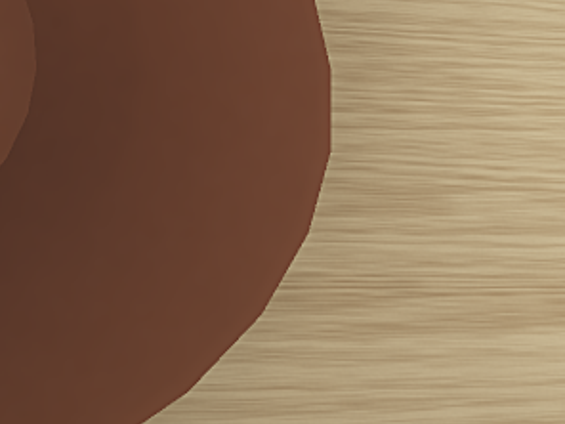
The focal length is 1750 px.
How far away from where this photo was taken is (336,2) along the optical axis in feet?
1.189

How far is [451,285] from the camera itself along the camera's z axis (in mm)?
315

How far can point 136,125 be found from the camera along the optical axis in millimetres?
304

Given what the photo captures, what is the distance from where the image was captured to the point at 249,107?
31.0 cm
